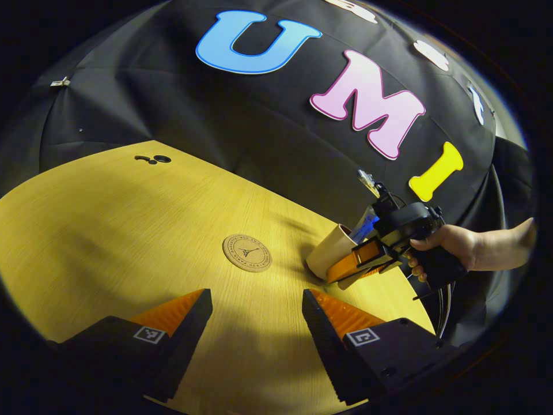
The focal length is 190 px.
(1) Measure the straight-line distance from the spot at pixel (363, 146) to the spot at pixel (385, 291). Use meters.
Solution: About 0.500 meters
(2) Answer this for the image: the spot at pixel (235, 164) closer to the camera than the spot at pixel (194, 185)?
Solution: No
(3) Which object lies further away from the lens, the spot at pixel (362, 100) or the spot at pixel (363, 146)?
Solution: The spot at pixel (363, 146)
